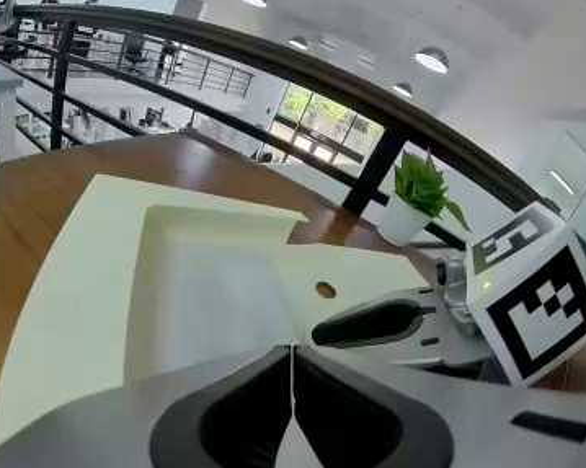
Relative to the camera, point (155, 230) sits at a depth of 217 millimetres.
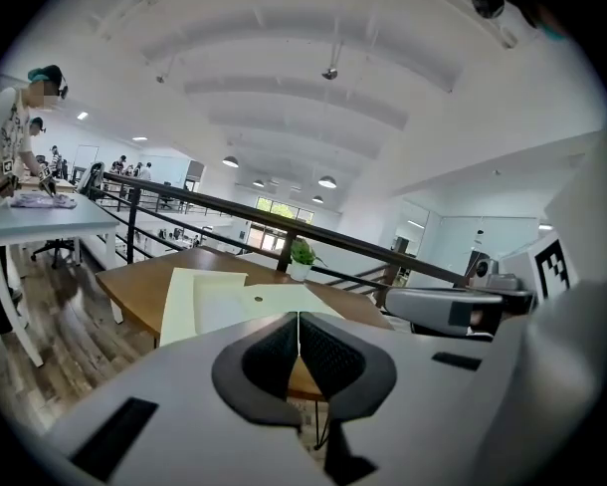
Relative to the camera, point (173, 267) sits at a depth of 445 millimetres.
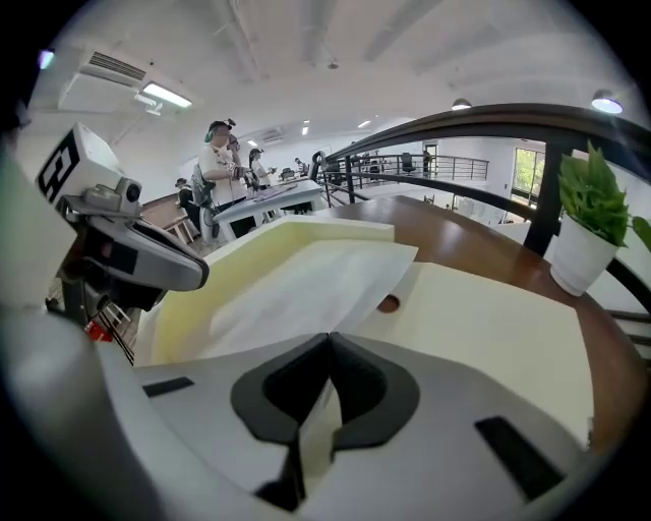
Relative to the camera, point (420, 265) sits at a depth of 191 millimetres.
